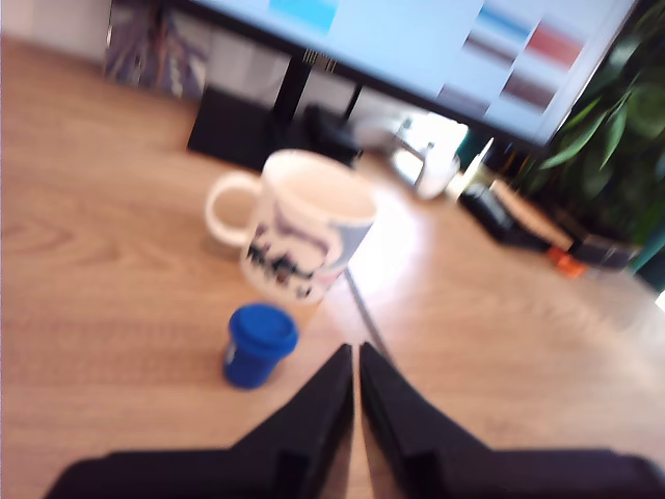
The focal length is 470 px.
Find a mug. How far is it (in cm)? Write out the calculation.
Pixel: (303, 222)
Edge pixels: (221, 178), (350, 258)
Size in pixels = √((350 − 221)² + (258 − 178)²) = 152 px
True size ≈ 9.9 cm
Depth = focal length × true size / size in pixels = 470 × 9.9 / 152 = 30.6 cm
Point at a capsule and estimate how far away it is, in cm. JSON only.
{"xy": [256, 345], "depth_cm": 23.6}
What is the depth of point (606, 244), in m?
0.596
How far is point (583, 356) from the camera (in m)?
0.443
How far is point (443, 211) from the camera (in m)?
0.589
